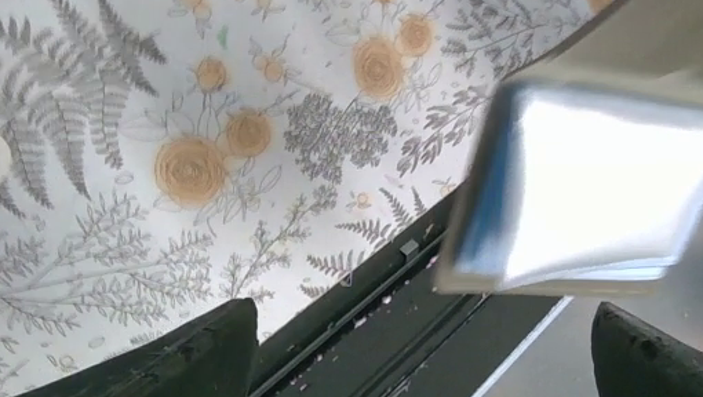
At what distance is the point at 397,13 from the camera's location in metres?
0.43

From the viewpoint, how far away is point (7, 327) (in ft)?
1.03

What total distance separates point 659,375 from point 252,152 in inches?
12.16

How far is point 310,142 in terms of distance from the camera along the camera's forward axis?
396mm

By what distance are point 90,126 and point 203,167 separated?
6.1 cm

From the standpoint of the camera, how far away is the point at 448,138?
453 millimetres

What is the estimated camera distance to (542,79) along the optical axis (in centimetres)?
16.8

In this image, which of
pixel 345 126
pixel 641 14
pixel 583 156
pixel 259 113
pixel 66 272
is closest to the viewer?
pixel 641 14

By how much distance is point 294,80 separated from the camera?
15.31 inches

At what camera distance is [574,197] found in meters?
0.18

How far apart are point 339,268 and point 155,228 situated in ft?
0.40

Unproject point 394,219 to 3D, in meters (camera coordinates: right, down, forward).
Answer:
(0.033, 0.016, 0.430)

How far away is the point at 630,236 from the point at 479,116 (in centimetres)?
27.7

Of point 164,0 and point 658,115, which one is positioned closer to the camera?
point 658,115

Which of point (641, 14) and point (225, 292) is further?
point (225, 292)

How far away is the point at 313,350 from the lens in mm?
401

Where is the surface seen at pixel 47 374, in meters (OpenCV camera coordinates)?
(-0.157, 0.092, 0.324)

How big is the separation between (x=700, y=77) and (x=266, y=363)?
302 millimetres

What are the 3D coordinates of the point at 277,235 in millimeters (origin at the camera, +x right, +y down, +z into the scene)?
(-45, 24, 386)

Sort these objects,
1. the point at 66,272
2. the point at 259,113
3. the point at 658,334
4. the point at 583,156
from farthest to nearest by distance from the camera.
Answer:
the point at 259,113 > the point at 66,272 > the point at 583,156 > the point at 658,334

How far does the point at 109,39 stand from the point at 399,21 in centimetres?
18.9

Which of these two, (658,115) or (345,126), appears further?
(345,126)

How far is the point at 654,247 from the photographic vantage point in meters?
0.21
